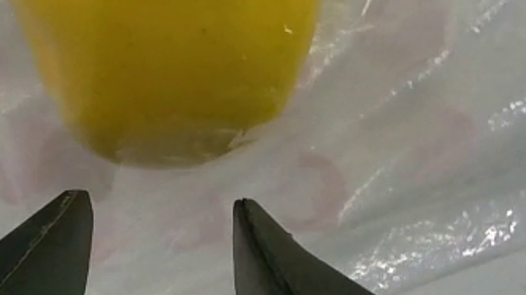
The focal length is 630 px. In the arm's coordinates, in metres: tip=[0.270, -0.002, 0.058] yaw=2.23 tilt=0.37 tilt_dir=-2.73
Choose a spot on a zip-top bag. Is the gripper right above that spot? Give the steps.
Zip-top bag: pixel (503, 72)
Where the gripper would land: (152, 118)
Error right in the picture: about 0.111 m
Error up in the picture: about 0.010 m
Picture right, in the arm's axes = (cos(yaw), sin(yaw)) = (cos(2.23), sin(2.23)) = (-0.612, 0.790)
Picture up, in the arm's axes = (-sin(yaw), cos(yaw)) = (-0.790, -0.612)
Move = error right * picture right + error up * picture up = 0.111 * (-0.612, 0.790) + 0.010 * (-0.790, -0.612) = (-0.076, 0.082) m
New position = tip + move = (0.270, -0.002) + (-0.076, 0.082) = (0.194, 0.080) m
Distance to move = sqrt((-0.076)^2 + 0.082^2) = 0.112 m
Lined up (within 0.02 m)? 0.112 >= 0.02, so no
